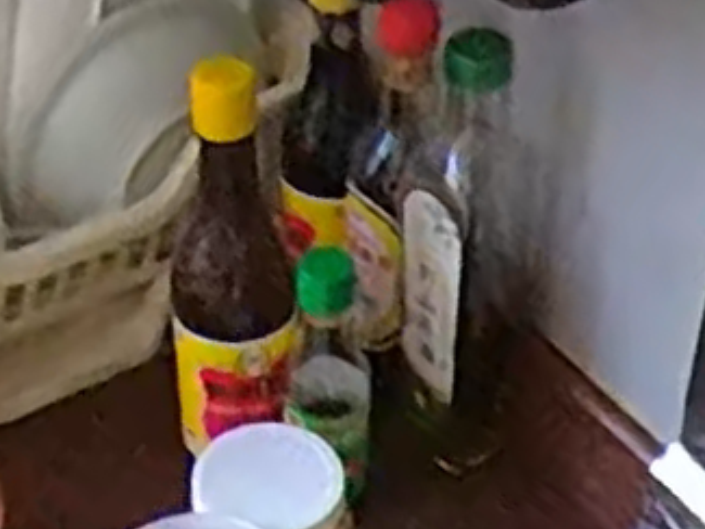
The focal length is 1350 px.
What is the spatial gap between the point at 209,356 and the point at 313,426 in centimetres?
6.6

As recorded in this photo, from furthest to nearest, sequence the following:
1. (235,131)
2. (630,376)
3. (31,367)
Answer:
(31,367) > (630,376) > (235,131)

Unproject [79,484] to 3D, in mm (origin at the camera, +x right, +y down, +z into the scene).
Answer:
(-175, 141, 855)

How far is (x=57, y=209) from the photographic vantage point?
782 millimetres

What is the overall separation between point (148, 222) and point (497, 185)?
0.219 metres

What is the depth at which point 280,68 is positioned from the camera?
85.0 cm

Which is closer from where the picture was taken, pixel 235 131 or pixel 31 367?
pixel 235 131

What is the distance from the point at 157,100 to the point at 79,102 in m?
0.054

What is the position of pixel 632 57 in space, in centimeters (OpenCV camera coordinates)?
(13.3, -9.9, 66.3)

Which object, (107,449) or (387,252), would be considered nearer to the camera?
(387,252)

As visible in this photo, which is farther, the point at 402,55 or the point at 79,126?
the point at 79,126

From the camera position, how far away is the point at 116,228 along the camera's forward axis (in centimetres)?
78.6

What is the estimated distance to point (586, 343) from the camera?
71.3cm

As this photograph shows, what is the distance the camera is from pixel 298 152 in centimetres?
79.6

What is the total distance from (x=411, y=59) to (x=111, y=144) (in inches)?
7.75

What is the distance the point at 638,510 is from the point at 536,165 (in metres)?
0.190

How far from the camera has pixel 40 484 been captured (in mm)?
843

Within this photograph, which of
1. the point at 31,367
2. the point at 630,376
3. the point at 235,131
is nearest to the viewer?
the point at 235,131

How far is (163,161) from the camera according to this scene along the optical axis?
0.784 meters

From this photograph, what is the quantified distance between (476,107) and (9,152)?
287 millimetres

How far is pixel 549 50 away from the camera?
0.661 metres

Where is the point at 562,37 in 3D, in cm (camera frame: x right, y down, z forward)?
(10.0, -10.9, 66.1)

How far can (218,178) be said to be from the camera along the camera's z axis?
645 mm
